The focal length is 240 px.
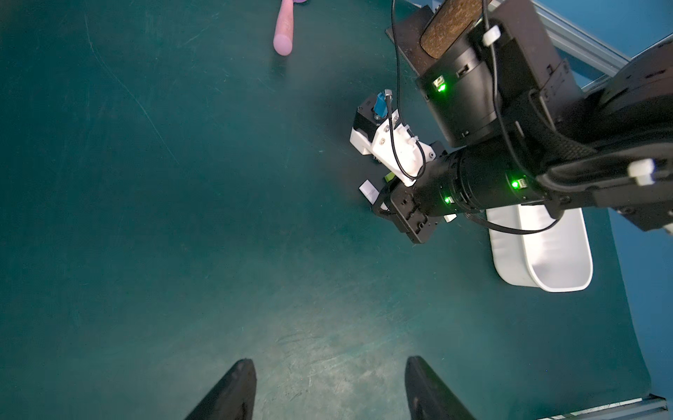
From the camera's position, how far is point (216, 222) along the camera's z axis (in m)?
0.272

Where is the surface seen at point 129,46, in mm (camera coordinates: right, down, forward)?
(-239, -188, 275)

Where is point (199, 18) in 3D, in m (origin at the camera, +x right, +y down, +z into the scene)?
(-0.176, -0.245, 0.308)

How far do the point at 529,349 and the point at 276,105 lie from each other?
53.9 centimetres

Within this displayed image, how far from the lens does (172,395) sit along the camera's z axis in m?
0.232

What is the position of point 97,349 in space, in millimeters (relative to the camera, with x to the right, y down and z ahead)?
(-222, 116, 220)

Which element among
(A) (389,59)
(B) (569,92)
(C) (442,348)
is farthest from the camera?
(A) (389,59)

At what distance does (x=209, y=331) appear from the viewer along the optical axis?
25.1 centimetres

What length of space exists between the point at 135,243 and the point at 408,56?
48.0cm

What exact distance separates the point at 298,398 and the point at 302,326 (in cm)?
7.2

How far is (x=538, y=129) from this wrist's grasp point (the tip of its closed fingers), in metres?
0.165

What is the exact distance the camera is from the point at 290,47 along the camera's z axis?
0.319 metres

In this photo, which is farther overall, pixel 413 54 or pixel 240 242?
pixel 413 54

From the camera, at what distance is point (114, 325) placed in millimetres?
227

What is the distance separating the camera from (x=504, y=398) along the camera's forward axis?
1.175ft

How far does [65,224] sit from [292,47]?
1.098 feet

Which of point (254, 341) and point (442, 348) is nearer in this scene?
point (254, 341)

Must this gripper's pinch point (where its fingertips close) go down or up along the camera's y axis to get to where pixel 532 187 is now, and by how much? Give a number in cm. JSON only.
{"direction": "up", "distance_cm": 6.9}

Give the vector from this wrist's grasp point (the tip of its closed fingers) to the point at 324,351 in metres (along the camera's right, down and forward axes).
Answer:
(-0.012, 0.102, 0.190)

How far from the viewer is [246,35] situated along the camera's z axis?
325mm

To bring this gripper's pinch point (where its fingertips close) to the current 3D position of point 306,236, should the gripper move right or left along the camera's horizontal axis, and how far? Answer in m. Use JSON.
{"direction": "left", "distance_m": 0.035}

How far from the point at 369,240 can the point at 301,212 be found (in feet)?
0.334

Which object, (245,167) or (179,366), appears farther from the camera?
(245,167)

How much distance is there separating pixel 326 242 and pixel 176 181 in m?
0.187

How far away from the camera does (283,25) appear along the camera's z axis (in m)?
0.311

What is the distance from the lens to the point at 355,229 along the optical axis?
328mm

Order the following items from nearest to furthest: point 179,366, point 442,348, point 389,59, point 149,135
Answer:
1. point 179,366
2. point 149,135
3. point 442,348
4. point 389,59
